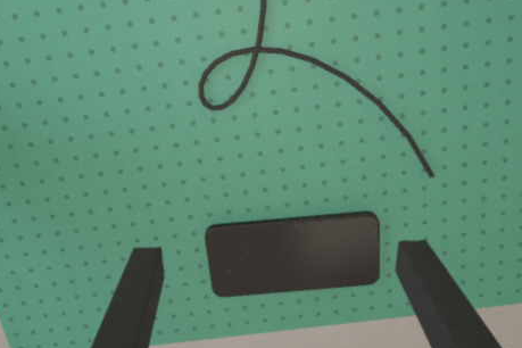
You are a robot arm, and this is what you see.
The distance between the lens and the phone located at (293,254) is 39 cm.
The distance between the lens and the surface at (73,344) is 43 cm.
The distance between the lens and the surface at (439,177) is 38 cm.
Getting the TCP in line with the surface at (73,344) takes 17 cm to the left and 25 cm down.
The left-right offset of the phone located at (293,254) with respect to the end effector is 3 cm to the right.
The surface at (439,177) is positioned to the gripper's right.
